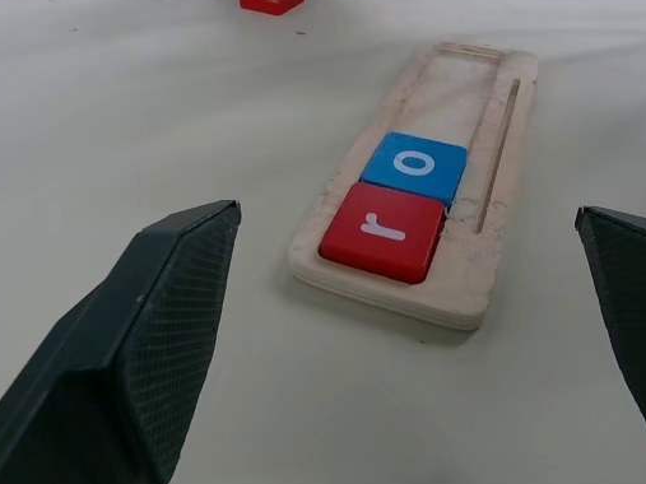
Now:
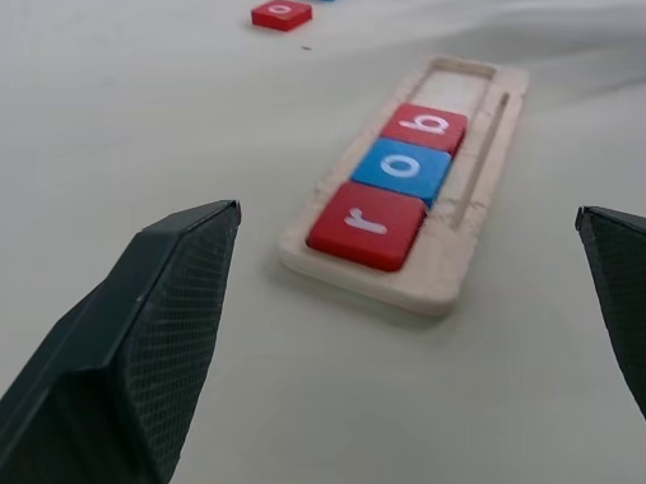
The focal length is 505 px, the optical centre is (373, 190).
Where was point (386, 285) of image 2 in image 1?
[410, 298]
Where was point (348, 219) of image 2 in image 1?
[363, 225]
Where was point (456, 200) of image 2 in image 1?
[476, 200]
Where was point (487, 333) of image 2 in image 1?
[520, 347]
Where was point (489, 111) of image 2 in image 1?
[501, 99]
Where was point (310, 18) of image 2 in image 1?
[302, 0]
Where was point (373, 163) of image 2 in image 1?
[385, 161]
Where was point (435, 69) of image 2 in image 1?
[439, 54]
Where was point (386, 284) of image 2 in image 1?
[410, 297]
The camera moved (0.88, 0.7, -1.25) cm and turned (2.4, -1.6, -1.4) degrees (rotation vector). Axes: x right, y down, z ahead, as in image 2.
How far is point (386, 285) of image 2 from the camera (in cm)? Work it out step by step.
Same point in image 1: (410, 298)
Lens distortion: small
Corrected for the turn = (410, 298) rotated by (-2.4, 1.6, 1.4) degrees = (422, 322)
Disparity in y = 322 - 285 = 37 px
Pixels from centre = 322 - 190 = 132 px
Depth = (focal length × move down - pixels from centre × move ahead) / disparity = (505 × 0.7 - 132 × (-1.25)) / 37 = (353.5 - (-165)) / 37 = 518.5 / 37 = 14.0 cm
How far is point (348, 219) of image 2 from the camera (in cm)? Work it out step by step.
Same point in image 1: (363, 225)
Lens distortion: small
Corrected for the turn = (363, 225) rotated by (-2.4, 1.6, 1.4) degrees = (376, 246)
Disparity in x = 376 - 348 = 28 px
Pixels from centre = 376 - 373 = 3 px
Depth = (focal length × move right - pixels from centre × move ahead) / disparity = (505 × 0.88 - 3 × (-1.25)) / 28 = (444.4 - (-3.75)) / 28 = 448.15 / 28 = 16.0 cm
